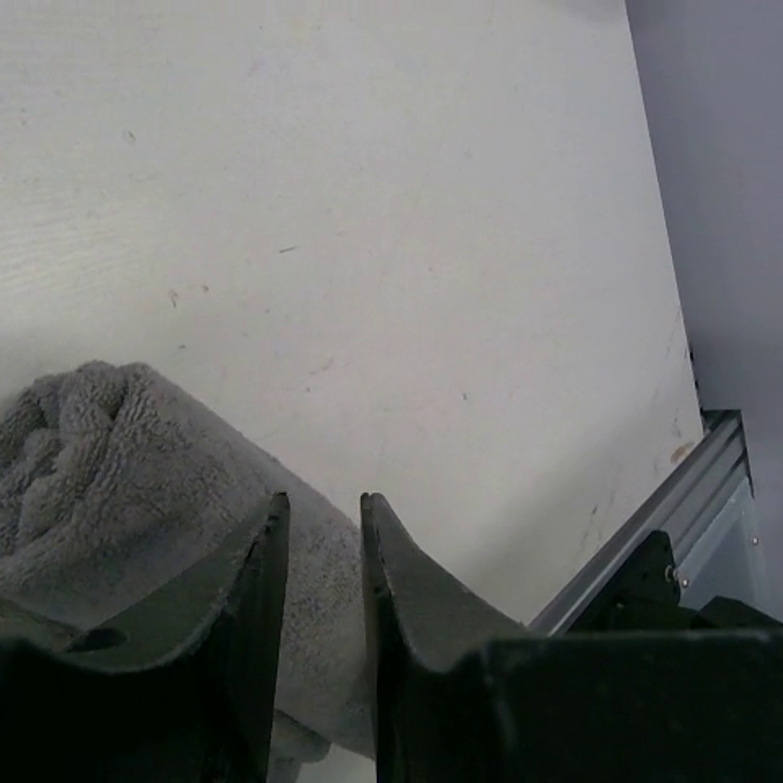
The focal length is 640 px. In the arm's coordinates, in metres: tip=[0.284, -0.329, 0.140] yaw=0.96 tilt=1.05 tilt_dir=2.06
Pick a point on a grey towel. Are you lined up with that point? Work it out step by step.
Grey towel: at (48, 530)
Where the gripper would land if lowered straight down: (202, 480)
Error right in the picture ≈ -0.042 m
Error up in the picture ≈ -0.013 m
Picture right, in the arm's axes = (cos(yaw), sin(yaw)) = (cos(0.96), sin(0.96)) = (0.574, 0.819)
Picture up, in the arm's axes = (-sin(yaw), cos(yaw)) = (-0.819, 0.574)
Move = error right × picture right + error up × picture up = -0.042 × (0.574, 0.819) + (-0.013) × (-0.819, 0.574) = (-0.013, -0.042) m
Target = tip + move = (0.284, -0.329) + (-0.013, -0.042) = (0.271, -0.371) m
Distance to move = √((-0.013)² + (-0.042)²) = 0.044 m
Lined up (within 0.02 m)? 0.044 ≥ 0.02, so no
